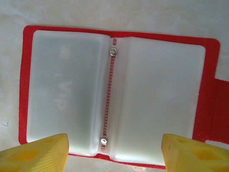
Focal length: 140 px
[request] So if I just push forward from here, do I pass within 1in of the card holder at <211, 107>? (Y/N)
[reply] N
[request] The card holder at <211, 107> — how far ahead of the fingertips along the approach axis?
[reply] 1.9cm
